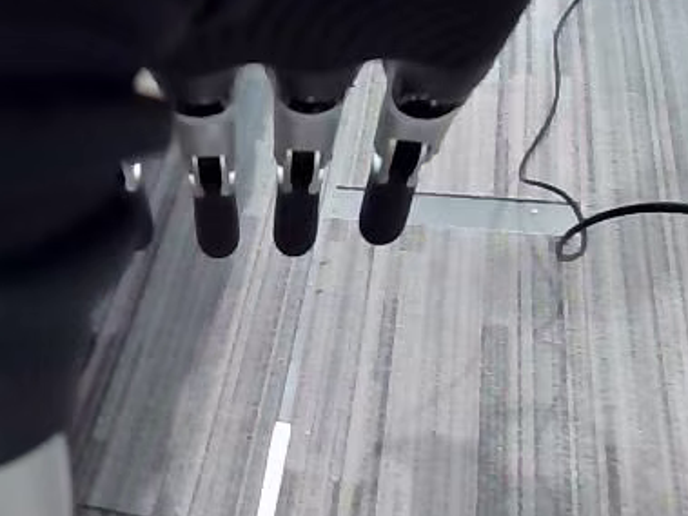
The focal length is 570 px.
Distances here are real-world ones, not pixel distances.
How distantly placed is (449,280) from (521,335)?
11.4 cm

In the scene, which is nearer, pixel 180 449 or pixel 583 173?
pixel 180 449

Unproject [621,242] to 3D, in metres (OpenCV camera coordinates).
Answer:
(0.359, -0.014, 0.794)

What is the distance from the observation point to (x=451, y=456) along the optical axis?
2.066 feet

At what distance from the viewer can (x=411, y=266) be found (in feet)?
2.540

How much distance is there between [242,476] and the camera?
0.608 meters

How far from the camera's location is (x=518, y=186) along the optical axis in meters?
0.854

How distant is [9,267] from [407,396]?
2.094 feet

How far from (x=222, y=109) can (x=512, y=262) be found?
2.204 feet

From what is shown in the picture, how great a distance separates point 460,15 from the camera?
86 mm

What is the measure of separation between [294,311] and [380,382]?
14.5 cm

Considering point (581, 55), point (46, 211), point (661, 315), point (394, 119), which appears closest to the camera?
point (46, 211)

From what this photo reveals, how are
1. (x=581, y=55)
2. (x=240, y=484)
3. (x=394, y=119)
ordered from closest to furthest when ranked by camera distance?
1. (x=394, y=119)
2. (x=240, y=484)
3. (x=581, y=55)

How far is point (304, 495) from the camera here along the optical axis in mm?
603

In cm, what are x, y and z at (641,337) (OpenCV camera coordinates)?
(35.7, 9.9, 71.7)

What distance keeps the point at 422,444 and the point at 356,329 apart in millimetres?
165

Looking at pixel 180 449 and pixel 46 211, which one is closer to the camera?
pixel 46 211

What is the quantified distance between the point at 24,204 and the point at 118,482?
64.0cm

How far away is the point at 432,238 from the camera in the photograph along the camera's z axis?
2.622 feet

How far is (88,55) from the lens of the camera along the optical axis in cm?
6.3

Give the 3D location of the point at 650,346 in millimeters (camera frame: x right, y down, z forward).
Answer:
(365, 109, 710)

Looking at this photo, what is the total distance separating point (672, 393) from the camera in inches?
26.59

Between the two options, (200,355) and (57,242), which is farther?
(200,355)
